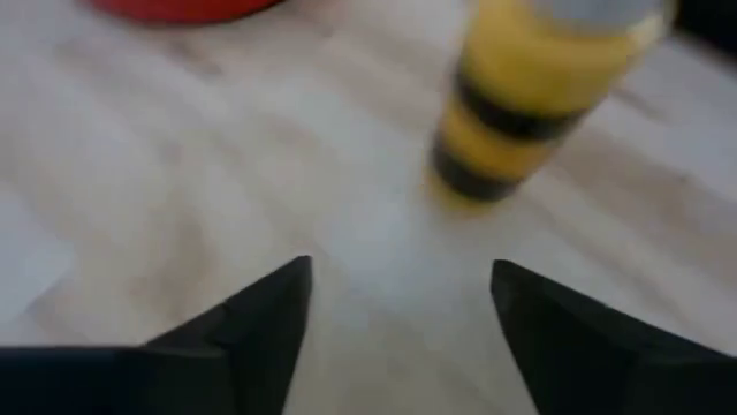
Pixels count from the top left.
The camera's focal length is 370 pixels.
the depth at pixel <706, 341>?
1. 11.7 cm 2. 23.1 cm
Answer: 1
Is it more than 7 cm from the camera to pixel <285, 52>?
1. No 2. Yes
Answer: 2
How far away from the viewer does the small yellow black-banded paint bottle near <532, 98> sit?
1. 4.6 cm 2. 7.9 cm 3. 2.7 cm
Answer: 2
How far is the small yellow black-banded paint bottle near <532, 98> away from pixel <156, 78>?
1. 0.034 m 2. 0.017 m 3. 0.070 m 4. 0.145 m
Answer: 4
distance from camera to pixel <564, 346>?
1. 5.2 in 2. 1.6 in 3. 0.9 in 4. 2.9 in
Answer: 4
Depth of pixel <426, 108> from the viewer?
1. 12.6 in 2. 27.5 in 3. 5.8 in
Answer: 3
